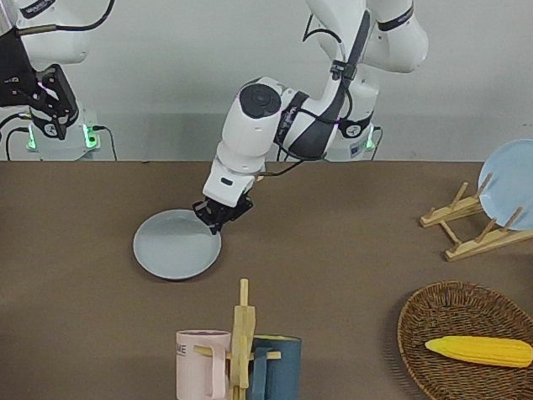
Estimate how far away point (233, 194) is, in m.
0.904
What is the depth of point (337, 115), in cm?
88.8
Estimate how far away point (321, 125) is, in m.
0.877
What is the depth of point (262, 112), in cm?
81.6
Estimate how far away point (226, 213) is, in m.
1.051
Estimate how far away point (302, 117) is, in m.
0.883
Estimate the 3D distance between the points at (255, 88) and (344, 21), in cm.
18.4
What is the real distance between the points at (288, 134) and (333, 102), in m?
0.091
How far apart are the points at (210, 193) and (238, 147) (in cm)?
9.5
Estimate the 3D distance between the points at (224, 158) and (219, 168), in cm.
2.2
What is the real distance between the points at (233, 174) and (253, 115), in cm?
12.6
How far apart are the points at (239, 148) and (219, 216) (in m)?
0.209
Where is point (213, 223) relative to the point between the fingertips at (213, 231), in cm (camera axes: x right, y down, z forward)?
-0.2, -1.4, -4.2
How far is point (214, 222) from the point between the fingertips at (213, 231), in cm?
5.1
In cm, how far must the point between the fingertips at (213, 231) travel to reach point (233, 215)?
6.7
